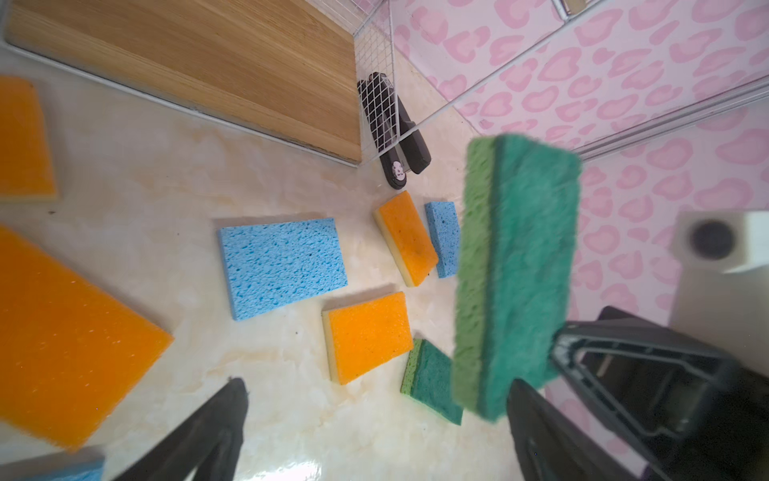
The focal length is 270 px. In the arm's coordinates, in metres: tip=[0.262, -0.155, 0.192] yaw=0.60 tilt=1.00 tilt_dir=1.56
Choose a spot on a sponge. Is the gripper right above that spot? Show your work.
Sponge: pixel (523, 275)
Going straight down, the gripper lands at: (223, 358)
Error right in the image ≈ 0.060 m
Error up in the image ≈ 0.042 m
Image right, in the arm's axes = (cos(yaw), sin(yaw)) = (cos(0.60), sin(0.60)) = (0.825, 0.565)
Image up, in the arm's axes = (-sin(yaw), cos(yaw)) = (-0.565, 0.825)
Move = error right × image right + error up × image up = 0.060 × (0.825, 0.565) + 0.042 × (-0.565, 0.825) = (0.026, 0.069) m
Goal = tip + move = (0.262, -0.155) + (0.026, 0.069) = (0.288, -0.086) m
Length of the move = √(0.026² + 0.069²) = 0.074 m
Lined up (within 0.02 m)? 0.074 ≥ 0.02, so no
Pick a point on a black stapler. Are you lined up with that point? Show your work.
Black stapler: pixel (416, 152)
Going straight down, the gripper lands at: (223, 358)
Error right in the image ≈ 0.191 m
Error up in the image ≈ 0.239 m
Image right, in the arm's axes = (cos(yaw), sin(yaw)) = (cos(0.60), sin(0.60)) = (0.825, 0.565)
Image up, in the arm's axes = (-sin(yaw), cos(yaw)) = (-0.565, 0.825)
Move = error right × image right + error up × image up = 0.191 × (0.825, 0.565) + 0.239 × (-0.565, 0.825) = (0.023, 0.305) m
Goal = tip + move = (0.262, -0.155) + (0.023, 0.305) = (0.285, 0.150) m
Length of the move = √(0.023² + 0.305²) = 0.306 m
Lined up (within 0.02 m)? 0.306 ≥ 0.02, so no
